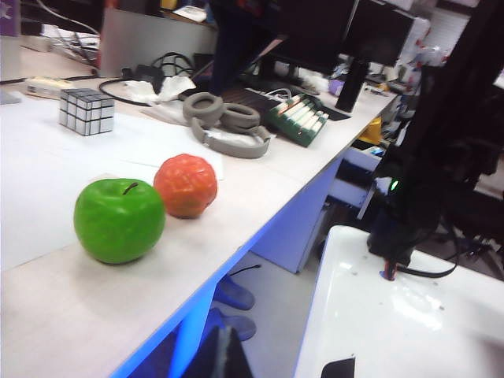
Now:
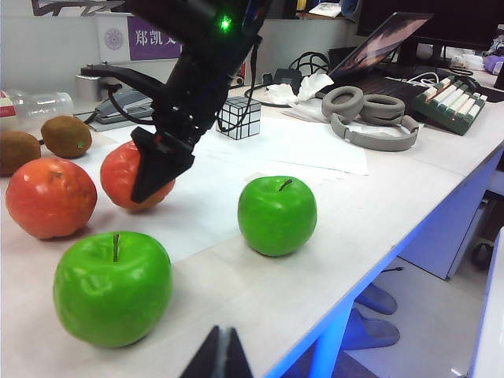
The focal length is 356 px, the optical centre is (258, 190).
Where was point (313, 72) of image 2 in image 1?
[176, 73]
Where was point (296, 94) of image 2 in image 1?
[157, 93]
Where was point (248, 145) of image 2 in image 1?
[98, 142]
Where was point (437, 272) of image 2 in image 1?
[289, 267]
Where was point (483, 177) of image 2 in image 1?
[323, 184]
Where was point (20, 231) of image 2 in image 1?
out of view
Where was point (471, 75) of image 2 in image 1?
[317, 95]
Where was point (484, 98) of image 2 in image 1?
[326, 116]
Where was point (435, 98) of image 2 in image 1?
[285, 113]
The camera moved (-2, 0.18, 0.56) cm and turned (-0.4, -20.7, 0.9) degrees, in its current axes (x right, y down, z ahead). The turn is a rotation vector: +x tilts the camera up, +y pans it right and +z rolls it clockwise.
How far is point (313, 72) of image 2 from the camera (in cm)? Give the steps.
Same point in image 1: (176, 73)
Lens distortion: small
With the camera's turn undone = (176, 73) rotated by (0.4, 20.7, -0.9) degrees = (304, 73)
Shift in x = 304 − 313 = -9 px, too small to triangulate
Depth by eye ≈ 108.3 cm
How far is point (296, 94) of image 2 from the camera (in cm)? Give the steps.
Same point in image 1: (157, 93)
Lens distortion: small
With the camera's turn undone = (157, 93) rotated by (0.4, 20.7, -0.9) degrees = (287, 94)
Shift in x = 287 − 296 = -9 px, too small to triangulate
Depth by eye ≈ 88.8 cm
